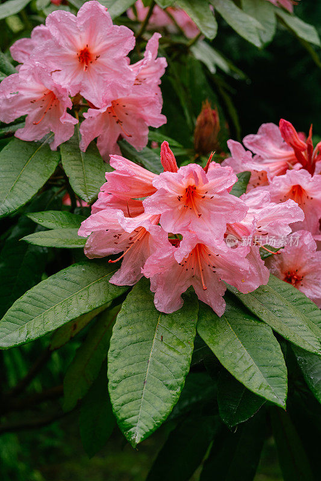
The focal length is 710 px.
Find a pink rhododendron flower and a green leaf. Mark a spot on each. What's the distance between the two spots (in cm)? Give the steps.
Pink rhododendron flower: at (128, 108), depth ≈ 56.8 cm
Green leaf: at (148, 361), depth ≈ 42.7 cm
Difference across the image ≈ 17.9 cm
Depth difference = 56.8 - 42.7 = 14.1 cm
Straight-line distance = sqrt(difference across the image^2 + depth difference^2) = sqrt(17.9^2 + 14.1^2) = 22.8 cm
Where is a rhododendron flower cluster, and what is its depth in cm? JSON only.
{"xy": [183, 229], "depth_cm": 45.6}
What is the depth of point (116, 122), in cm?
56.7
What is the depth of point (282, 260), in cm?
53.5
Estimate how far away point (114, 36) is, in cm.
54.0
